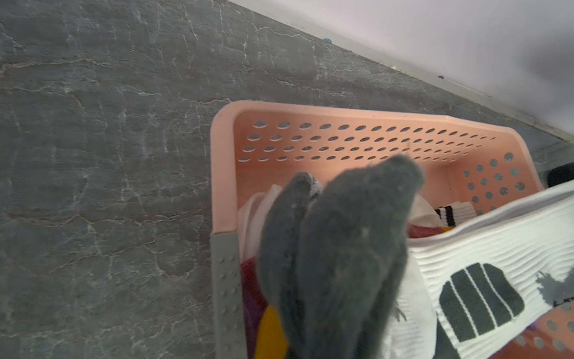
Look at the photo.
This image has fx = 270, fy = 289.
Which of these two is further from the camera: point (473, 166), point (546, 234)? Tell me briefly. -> It would be point (473, 166).
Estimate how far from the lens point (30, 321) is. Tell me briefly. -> I'd estimate 7 inches.
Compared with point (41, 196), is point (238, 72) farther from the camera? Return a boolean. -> true
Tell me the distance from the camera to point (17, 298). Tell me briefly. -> 7 inches from the camera.
